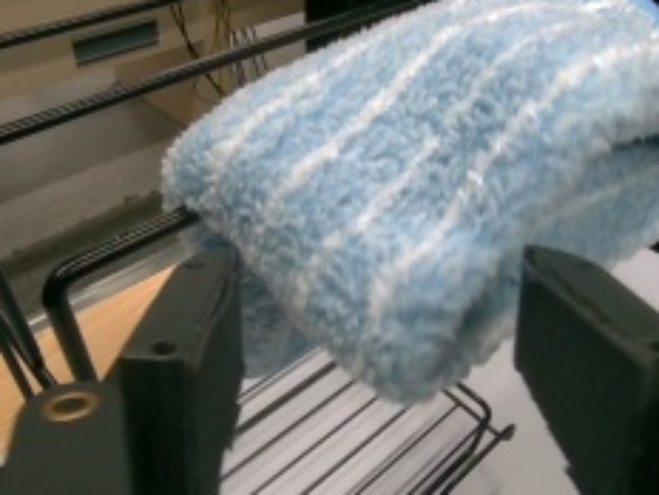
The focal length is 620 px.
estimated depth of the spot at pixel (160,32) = 149 cm
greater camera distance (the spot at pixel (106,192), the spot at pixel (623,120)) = the spot at pixel (106,192)
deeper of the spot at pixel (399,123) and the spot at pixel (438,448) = the spot at pixel (438,448)
